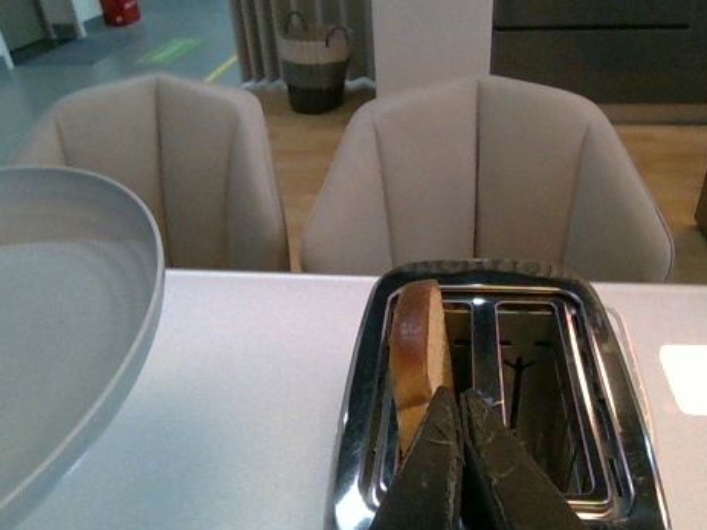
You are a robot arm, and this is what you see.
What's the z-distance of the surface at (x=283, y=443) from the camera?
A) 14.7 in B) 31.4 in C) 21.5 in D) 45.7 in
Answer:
C
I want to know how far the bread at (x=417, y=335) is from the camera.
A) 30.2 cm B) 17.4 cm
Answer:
A
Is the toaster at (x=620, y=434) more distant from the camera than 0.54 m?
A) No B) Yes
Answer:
A
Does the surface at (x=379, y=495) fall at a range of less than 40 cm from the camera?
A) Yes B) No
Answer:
A
